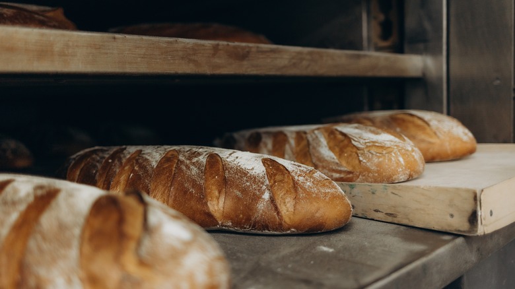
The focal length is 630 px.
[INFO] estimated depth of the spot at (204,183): 64.6 centimetres.
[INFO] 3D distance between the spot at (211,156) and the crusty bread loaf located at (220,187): 4.7 centimetres.
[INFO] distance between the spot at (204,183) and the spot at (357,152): 19.8 centimetres.
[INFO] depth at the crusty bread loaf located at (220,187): 64.1 centimetres.
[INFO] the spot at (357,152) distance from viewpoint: 73.8 centimetres.
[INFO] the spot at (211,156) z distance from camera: 67.3 centimetres.
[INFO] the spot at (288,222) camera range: 61.9 centimetres.
